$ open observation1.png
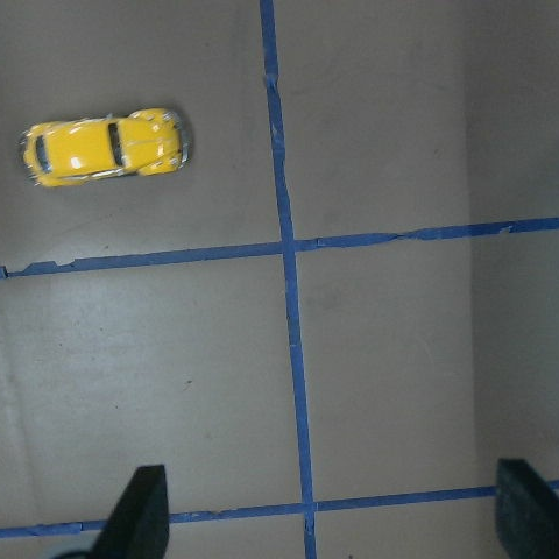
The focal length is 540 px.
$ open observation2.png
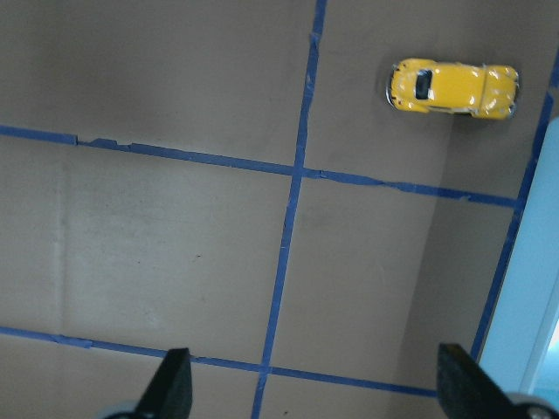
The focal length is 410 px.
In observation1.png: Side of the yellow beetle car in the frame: left.
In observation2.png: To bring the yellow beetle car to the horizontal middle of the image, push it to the left.
